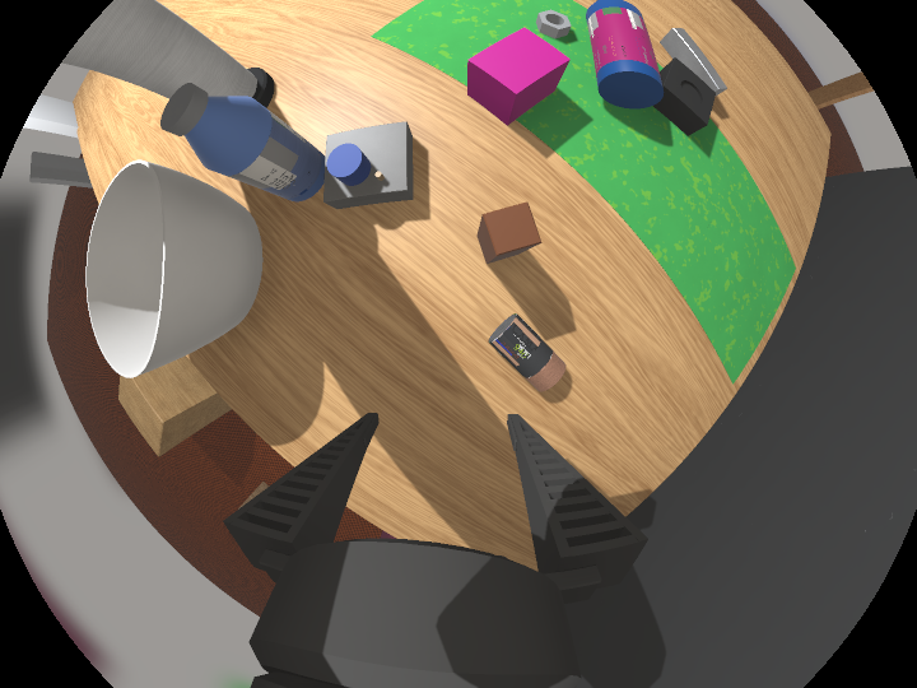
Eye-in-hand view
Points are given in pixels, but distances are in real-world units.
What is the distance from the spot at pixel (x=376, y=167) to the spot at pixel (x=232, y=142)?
11.5 centimeters
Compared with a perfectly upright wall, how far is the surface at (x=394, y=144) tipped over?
90°
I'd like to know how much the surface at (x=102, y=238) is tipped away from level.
89°
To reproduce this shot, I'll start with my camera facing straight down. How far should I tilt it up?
12°
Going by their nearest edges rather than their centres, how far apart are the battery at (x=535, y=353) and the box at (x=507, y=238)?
4.5 centimeters
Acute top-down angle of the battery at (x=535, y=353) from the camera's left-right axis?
43°
